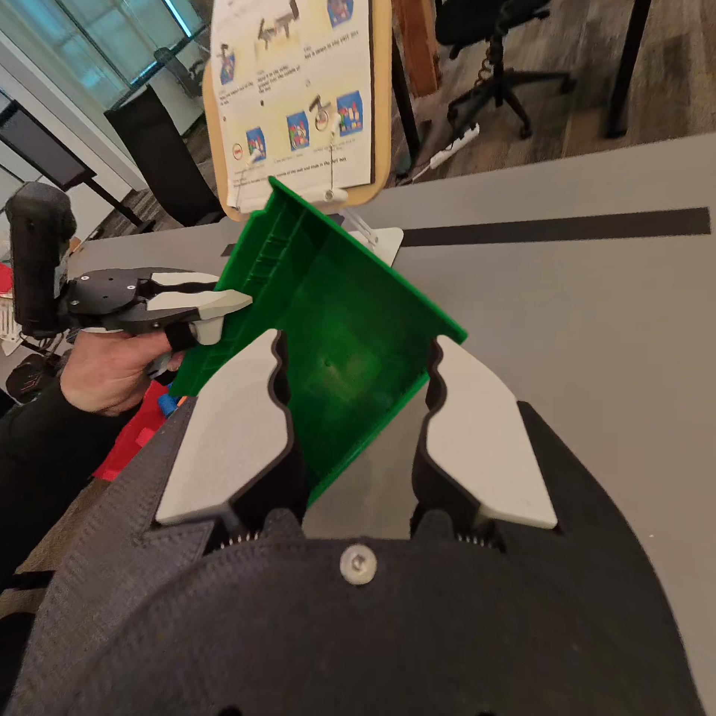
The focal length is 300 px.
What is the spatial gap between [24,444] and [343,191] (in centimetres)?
45.4

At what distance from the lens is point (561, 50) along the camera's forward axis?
187.9 cm

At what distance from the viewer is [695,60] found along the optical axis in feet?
4.612

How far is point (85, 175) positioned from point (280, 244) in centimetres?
195.3

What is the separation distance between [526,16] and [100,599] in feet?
7.004

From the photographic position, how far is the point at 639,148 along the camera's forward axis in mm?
451

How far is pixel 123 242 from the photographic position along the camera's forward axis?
1318mm

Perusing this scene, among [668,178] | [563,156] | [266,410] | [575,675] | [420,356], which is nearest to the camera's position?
[575,675]

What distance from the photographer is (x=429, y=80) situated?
2220 millimetres

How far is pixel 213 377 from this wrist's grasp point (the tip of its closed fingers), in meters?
0.068

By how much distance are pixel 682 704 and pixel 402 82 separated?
2330mm

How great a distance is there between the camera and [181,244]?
1027 mm

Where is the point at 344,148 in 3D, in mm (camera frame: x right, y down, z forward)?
(-17, -273, 391)

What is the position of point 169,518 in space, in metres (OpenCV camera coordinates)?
(-0.037, 0.031, 0.059)

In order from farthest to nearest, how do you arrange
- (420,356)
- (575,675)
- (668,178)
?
(668,178), (420,356), (575,675)

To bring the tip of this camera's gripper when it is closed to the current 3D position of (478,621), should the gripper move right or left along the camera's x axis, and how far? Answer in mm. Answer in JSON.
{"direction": "right", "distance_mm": 17}

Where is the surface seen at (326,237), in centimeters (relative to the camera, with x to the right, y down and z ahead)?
(-3.3, -12.6, 31.5)

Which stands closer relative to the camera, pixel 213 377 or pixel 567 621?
pixel 567 621

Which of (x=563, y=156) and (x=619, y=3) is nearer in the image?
(x=563, y=156)

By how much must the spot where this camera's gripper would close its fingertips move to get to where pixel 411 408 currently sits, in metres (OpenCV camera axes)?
(0.071, 0.077, 0.254)

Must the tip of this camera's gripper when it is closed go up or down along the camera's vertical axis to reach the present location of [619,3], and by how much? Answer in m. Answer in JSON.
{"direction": "up", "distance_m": 2.208}

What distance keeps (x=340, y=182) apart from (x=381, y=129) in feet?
0.254

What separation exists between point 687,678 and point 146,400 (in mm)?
705

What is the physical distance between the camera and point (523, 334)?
1.261 ft

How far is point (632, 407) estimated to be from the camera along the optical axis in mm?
302

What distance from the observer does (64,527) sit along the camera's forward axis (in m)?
1.608
